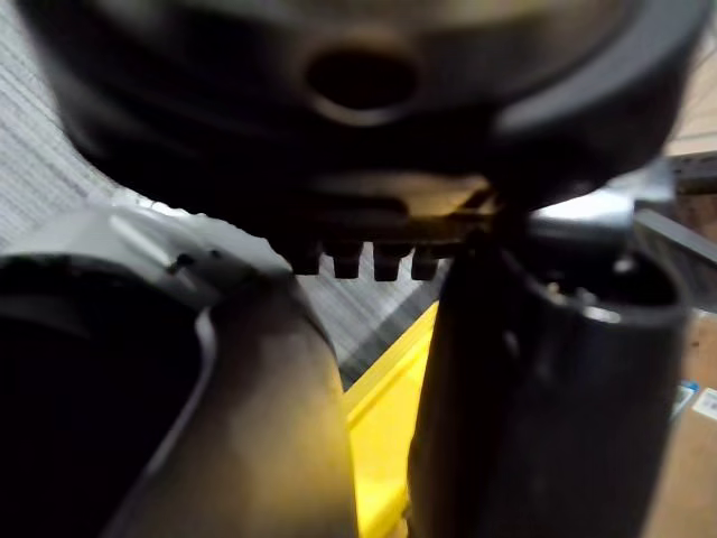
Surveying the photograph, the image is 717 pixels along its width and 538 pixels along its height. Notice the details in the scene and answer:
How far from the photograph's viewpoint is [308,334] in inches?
4.08

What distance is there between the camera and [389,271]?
11.1 centimetres

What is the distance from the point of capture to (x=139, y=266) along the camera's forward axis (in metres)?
0.084

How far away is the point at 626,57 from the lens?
0.119 ft

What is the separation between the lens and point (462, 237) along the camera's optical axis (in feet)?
0.223

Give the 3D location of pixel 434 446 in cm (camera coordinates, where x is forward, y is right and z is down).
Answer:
(6.6, 1.2, 3.1)

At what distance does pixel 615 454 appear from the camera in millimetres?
43

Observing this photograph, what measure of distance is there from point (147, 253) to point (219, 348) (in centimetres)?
4.3

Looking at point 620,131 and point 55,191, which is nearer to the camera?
point 620,131

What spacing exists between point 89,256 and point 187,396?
0.151ft

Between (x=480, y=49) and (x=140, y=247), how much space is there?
93mm

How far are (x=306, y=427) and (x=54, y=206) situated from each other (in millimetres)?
695

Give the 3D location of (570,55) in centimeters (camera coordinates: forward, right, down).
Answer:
(3.7, 2.2, -2.6)

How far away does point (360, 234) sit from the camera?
7.2cm

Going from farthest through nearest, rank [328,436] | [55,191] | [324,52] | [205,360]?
[55,191]
[328,436]
[205,360]
[324,52]

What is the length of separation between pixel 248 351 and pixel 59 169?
0.676m

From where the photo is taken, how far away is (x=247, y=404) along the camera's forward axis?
2.57 inches

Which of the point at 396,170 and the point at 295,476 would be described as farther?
the point at 295,476

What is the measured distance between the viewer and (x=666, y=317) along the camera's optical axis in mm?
40

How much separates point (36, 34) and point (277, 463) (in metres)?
0.076

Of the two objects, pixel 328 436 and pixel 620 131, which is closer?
pixel 620 131

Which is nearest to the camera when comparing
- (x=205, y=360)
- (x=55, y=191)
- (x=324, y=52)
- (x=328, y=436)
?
(x=324, y=52)

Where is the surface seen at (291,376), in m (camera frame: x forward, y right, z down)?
(0.085, -0.021, 0.022)
